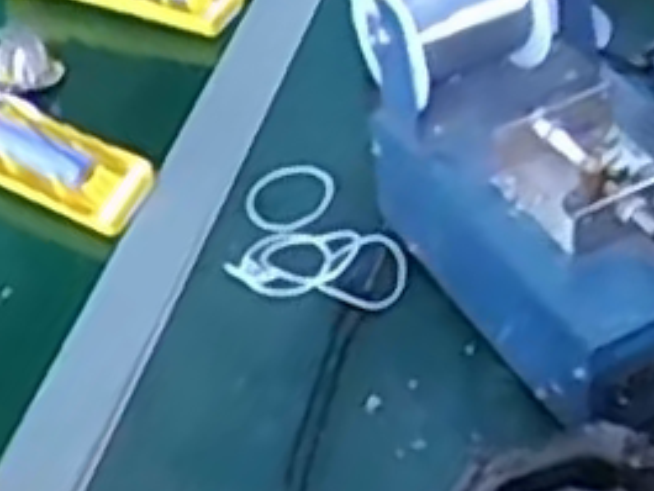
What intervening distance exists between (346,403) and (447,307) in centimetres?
6.9

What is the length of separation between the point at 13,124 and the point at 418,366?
25.6 cm

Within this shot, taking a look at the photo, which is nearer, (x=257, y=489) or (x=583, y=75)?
(x=257, y=489)

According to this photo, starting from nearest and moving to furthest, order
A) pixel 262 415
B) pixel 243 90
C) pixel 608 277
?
pixel 608 277 < pixel 262 415 < pixel 243 90

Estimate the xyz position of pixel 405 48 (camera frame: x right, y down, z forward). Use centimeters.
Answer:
(3.4, -8.5, 60.4)

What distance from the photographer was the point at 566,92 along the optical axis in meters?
0.646

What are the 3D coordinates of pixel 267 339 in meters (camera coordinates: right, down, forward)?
(-0.027, 0.043, 0.642)

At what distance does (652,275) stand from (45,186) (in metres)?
0.327

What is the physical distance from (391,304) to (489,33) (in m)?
0.132

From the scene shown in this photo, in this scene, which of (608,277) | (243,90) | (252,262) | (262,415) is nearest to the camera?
(608,277)

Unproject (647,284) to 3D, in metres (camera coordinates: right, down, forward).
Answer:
(0.127, 0.016, 0.546)

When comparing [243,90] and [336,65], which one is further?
[243,90]

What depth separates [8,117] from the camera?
0.742 metres

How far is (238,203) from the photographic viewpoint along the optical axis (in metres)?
0.705

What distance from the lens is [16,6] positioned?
35.28 inches

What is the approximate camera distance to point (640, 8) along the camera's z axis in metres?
0.834

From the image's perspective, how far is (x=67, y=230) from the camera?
73.6 cm

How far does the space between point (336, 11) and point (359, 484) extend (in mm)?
233

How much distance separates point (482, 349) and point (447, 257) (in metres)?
0.044

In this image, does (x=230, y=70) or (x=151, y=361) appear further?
(x=230, y=70)

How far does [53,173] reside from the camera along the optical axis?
0.722m

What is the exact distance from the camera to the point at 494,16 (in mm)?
620

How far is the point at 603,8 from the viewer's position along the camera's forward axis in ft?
2.680
